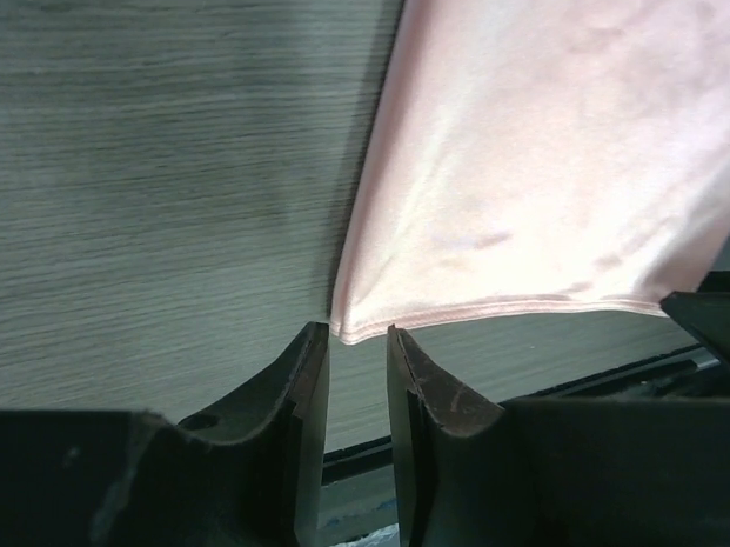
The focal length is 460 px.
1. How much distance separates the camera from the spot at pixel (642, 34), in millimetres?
173 millimetres
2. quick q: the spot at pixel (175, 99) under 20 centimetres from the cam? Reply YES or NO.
YES
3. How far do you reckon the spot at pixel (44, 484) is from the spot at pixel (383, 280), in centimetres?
18 centimetres
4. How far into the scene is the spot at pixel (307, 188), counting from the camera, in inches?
7 inches
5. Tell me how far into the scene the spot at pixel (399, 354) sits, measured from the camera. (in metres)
0.11 metres
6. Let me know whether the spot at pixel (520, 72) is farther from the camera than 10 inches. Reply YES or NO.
NO
